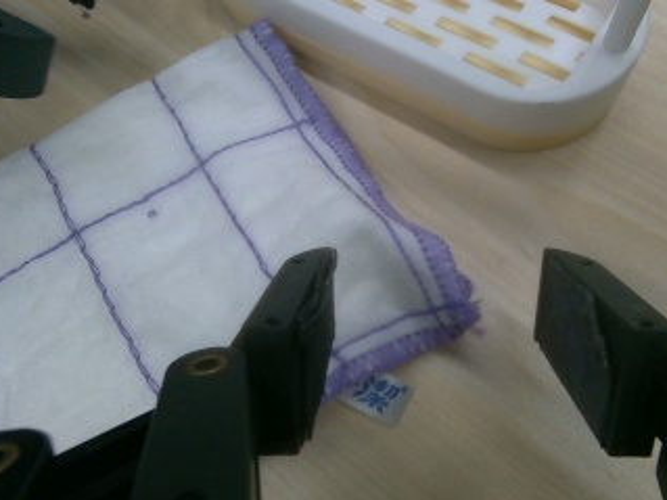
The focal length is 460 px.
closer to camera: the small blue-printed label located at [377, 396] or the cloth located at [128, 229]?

The small blue-printed label.

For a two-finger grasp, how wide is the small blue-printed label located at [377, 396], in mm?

Around 14mm.

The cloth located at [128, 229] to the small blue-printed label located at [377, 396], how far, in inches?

Around 3.9in.

